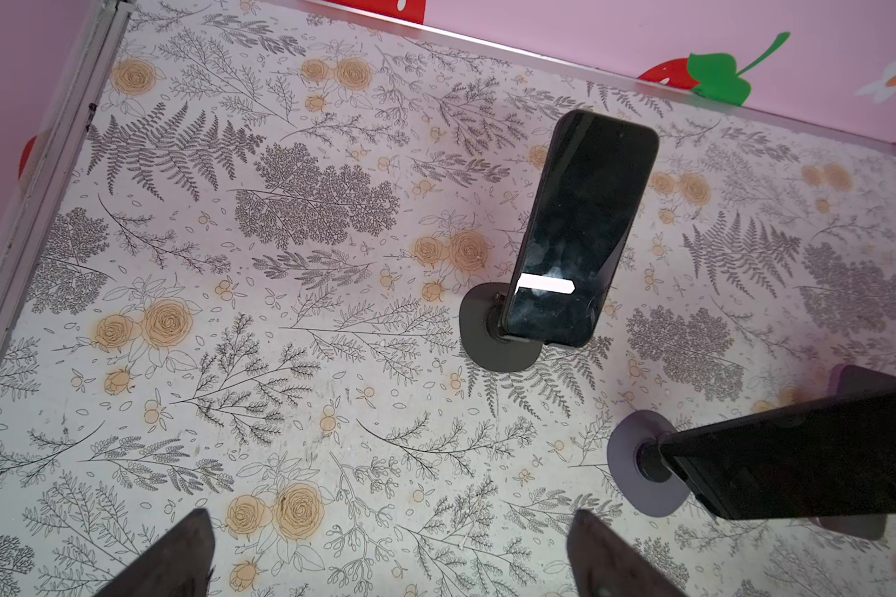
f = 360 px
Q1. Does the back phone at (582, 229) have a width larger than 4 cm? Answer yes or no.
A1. Yes.

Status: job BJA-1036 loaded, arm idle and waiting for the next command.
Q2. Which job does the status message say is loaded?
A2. The loaded job is BJA-1036.

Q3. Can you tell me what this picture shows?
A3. Dark phone-like devices are propped on round-based stands on a patterned surface, with pink panels along the edges and two dark gripper tips at the bottom.

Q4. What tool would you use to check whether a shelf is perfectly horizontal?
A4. A spirit level

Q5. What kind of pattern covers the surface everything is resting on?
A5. A floral and leafy print

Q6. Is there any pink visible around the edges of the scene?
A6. Yes, there is.

